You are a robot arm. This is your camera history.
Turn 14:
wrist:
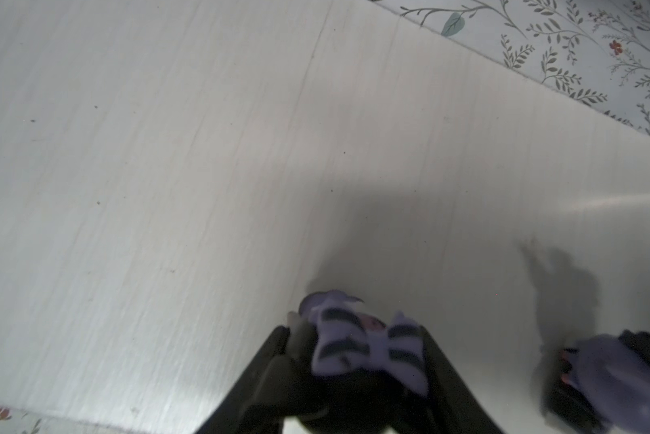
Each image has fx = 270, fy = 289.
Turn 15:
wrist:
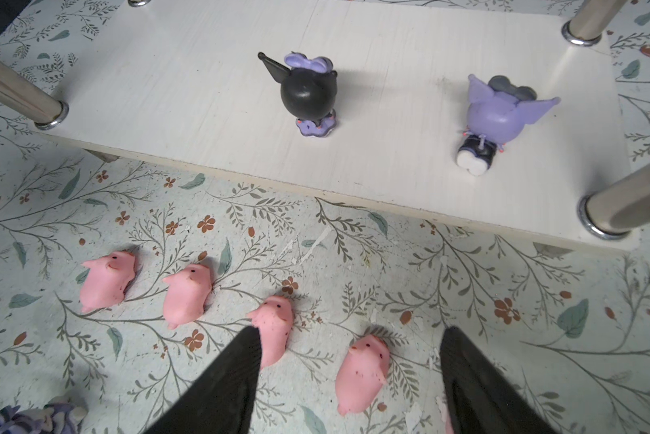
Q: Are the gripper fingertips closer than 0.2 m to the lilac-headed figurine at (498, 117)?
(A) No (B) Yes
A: (B) Yes
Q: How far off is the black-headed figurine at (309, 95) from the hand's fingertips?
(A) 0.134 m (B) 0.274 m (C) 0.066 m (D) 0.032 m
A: (A) 0.134 m
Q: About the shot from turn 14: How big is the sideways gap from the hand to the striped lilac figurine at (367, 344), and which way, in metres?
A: 0.005 m to the right
